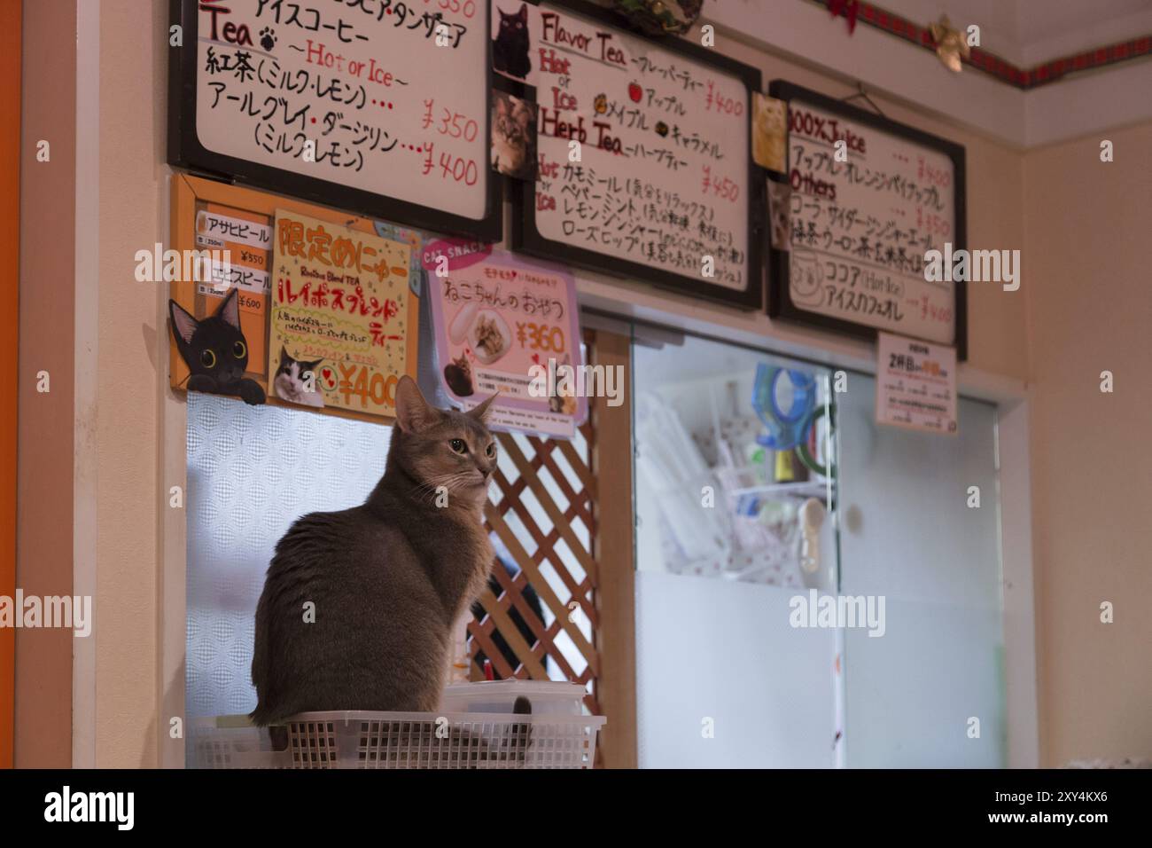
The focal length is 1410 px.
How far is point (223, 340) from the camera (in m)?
1.804
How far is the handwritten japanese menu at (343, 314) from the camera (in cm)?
195.6
